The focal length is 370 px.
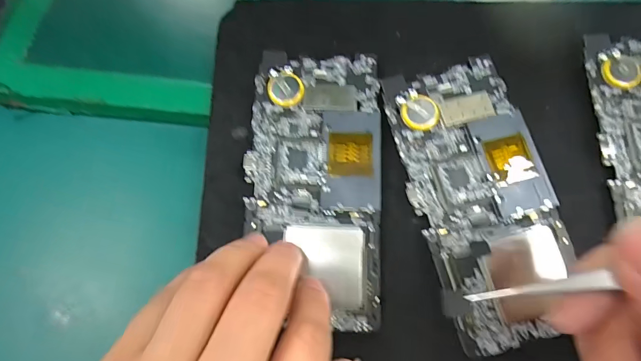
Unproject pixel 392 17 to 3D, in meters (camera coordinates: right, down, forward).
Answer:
(0.046, -0.104, 0.240)

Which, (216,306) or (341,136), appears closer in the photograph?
(216,306)

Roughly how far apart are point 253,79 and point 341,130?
61mm

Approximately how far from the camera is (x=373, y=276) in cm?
19.6

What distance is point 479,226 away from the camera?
20.2 cm

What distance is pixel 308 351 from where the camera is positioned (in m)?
0.132

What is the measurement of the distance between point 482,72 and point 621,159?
0.091 metres

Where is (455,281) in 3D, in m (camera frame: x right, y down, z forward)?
(0.070, 0.053, 0.195)

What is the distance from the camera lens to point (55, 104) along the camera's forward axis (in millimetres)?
244

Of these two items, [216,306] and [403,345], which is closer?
[216,306]

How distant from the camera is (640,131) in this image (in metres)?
0.215

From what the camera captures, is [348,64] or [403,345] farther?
[348,64]

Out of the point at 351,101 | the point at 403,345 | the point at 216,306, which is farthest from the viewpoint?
the point at 351,101

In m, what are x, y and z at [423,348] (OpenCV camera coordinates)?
(0.054, 0.087, 0.194)

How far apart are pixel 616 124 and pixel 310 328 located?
0.210 metres

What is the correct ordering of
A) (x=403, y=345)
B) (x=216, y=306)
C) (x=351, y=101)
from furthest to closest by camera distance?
(x=351, y=101)
(x=403, y=345)
(x=216, y=306)

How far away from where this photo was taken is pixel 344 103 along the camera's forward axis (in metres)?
0.218

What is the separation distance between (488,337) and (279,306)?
0.391ft

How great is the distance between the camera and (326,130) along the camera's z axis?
0.701ft

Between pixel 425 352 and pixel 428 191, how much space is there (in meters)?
0.084

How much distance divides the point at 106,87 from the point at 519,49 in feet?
0.892

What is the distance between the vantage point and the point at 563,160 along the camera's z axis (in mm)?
226

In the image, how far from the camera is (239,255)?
0.152 meters
